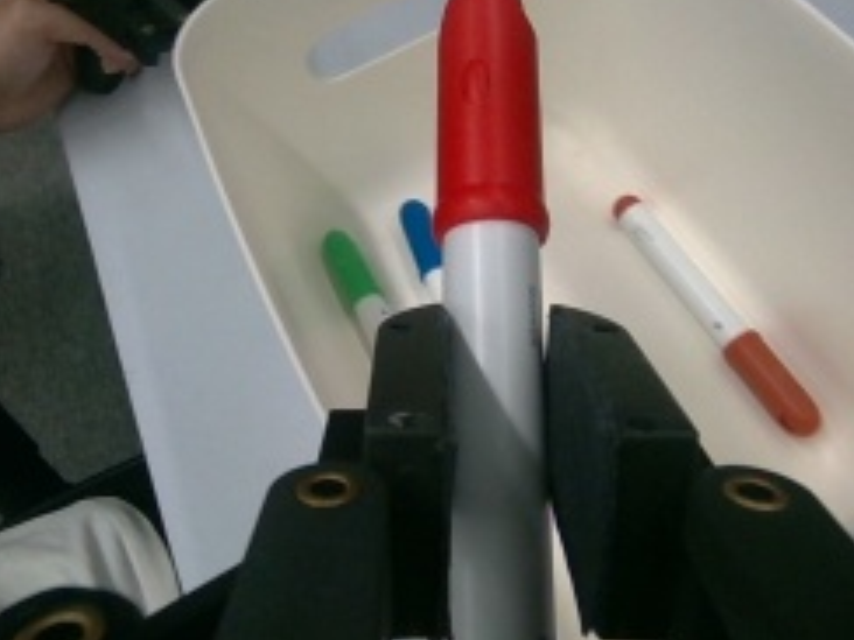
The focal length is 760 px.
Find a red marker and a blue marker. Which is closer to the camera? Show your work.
Red marker: at (750, 358), depth ≈ 30.9 cm
Blue marker: at (411, 215), depth ≈ 37.5 cm
Compare the depths: 30.9 < 37.5
Closer to the camera: red marker
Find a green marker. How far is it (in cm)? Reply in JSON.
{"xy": [351, 274], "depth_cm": 36.0}
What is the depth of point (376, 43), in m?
0.38
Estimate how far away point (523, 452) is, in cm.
9.4
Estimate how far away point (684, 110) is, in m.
0.32
